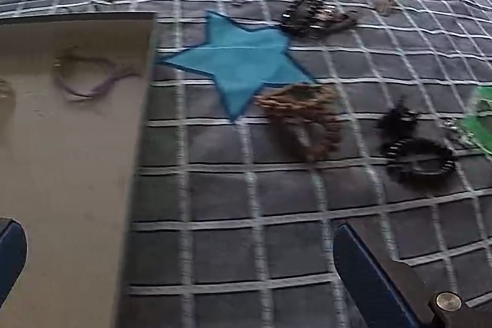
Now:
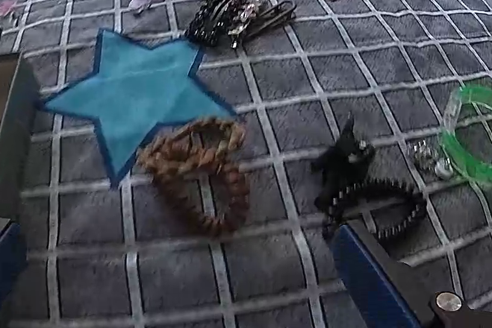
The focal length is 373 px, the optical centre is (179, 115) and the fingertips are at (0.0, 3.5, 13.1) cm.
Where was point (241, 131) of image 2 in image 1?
[330, 91]
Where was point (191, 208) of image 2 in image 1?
[296, 141]
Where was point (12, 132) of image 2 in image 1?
[152, 72]
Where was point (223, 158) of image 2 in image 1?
[321, 107]
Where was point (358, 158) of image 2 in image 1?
[409, 119]
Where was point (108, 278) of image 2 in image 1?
[231, 189]
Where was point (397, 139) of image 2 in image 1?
[433, 116]
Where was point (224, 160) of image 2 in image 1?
[322, 109]
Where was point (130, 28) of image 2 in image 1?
[232, 14]
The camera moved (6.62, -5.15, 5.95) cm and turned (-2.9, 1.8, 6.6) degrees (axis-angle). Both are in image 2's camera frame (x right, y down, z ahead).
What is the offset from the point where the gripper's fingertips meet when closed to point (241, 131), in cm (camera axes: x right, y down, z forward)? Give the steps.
Match in image 1: (330, 91)
Lens distortion: small
Without the rotation = (330, 91) rotated by (2.9, -1.8, -6.6) degrees = (313, 56)
Disparity in y = 56 - 131 = -75 px
Pixels from centre = 56 - 115 = -59 px
Depth = (focal length * move down - pixels from centre * move ahead) / disparity = (373 * (-5.15) - (-59) * 5.95) / (-75) = (-1920.95 - (-351.05)) / (-75) = -1569.9 / (-75) = 20.9 cm
Right of the camera = (x - centre x) * depth / focal length = (241 - 179) * 20.9 / 373 = 3.5 cm
Down from the camera = (y - centre y) * depth / focal length = (131 - 115) * 20.9 / 373 = 0.9 cm
From the fingertips = (right, down, depth) - fingertips = (3.5, 0.9, 20.9) - (0.0, 3.5, 13.1) = (3.5, -2.6, 7.8) cm
If I closed now, would that point be between the fingertips? no
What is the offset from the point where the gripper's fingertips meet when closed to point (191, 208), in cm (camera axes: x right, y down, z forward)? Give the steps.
Match in image 1: (296, 141)
Lens distortion: small
Without the rotation = (296, 141) rotated by (2.9, -1.8, -6.6) degrees = (284, 109)
Disparity in y = 109 - 208 = -99 px
Pixels from centre = 109 - 115 = -6 px
Depth = (focal length * move down - pixels from centre * move ahead) / disparity = (373 * (-5.15) - (-6) * 5.95) / (-99) = (-1920.95 - (-35.7)) / (-99) = -1885.25 / (-99) = 19.0 cm
Right of the camera = (x - centre x) * depth / focal length = (191 - 179) * 19.0 / 373 = 0.6 cm
Down from the camera = (y - centre y) * depth / focal length = (208 - 115) * 19.0 / 373 = 4.7 cm
From the fingertips = (right, down, depth) - fingertips = (0.6, 4.7, 19.0) - (0.0, 3.5, 13.1) = (0.6, 1.2, 5.9) cm
If I closed now, would that point be between the fingertips? no
